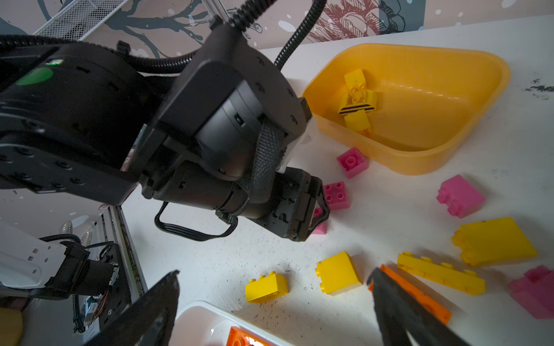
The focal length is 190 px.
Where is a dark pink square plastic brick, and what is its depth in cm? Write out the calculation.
Position in the image: (353, 162)
Opposite edges: (346, 151), (359, 172)
Apparent span = √((359 - 346)² + (172 - 151)²) = 25 px
Actual span ≈ 3.6 cm
Distance from the camera = focal length × actual span / apparent span = 190 × 3.6 / 25 = 27.4 cm
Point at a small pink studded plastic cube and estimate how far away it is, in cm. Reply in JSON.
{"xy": [462, 198], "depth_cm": 19.9}
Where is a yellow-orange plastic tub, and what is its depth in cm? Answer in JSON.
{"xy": [437, 88], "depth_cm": 29.1}
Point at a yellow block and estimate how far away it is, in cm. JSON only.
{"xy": [493, 240], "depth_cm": 17.3}
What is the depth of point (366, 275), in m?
0.232
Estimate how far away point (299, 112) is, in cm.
13.0
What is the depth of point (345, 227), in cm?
27.0
